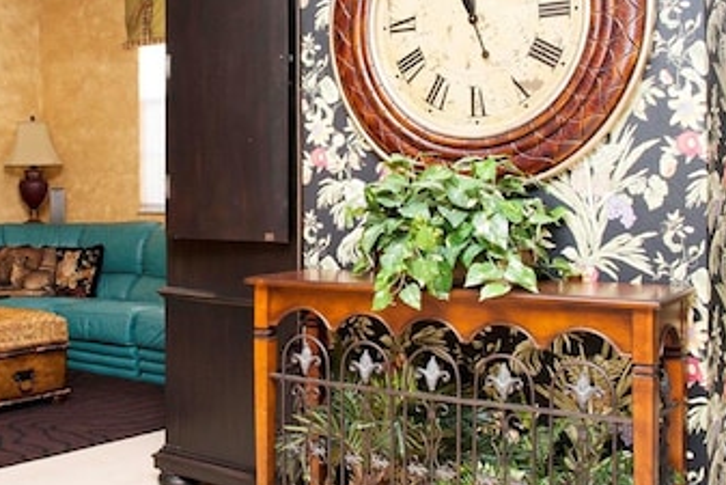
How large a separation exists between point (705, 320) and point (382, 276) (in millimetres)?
836

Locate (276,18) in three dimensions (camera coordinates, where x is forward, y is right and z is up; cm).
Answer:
(328, -30, 78)

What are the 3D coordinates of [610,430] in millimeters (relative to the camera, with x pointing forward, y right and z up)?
(2586, 624, -474)

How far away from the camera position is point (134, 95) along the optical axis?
6.61m

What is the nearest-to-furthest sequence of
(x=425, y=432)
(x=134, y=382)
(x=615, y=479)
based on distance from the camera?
(x=615, y=479) < (x=425, y=432) < (x=134, y=382)

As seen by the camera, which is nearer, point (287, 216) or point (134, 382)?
point (287, 216)

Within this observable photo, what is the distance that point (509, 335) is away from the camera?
2.92m

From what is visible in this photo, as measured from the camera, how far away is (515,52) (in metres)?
2.81

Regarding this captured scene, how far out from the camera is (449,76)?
115 inches

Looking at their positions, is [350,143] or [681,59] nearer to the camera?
[681,59]

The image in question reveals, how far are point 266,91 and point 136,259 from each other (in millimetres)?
3183

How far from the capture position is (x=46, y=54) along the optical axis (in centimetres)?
714

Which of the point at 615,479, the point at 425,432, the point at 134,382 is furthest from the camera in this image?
the point at 134,382

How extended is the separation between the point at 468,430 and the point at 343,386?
15.6 inches

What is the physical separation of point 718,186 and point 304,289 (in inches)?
44.9

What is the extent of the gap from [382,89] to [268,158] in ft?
1.72

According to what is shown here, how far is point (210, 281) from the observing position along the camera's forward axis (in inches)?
139

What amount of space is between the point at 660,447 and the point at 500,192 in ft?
2.46

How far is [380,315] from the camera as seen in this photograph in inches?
104

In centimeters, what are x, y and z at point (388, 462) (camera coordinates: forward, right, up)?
(277, 7, -61)

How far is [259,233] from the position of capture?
3339 millimetres

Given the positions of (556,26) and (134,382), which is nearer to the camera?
(556,26)

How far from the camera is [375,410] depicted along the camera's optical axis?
285 cm
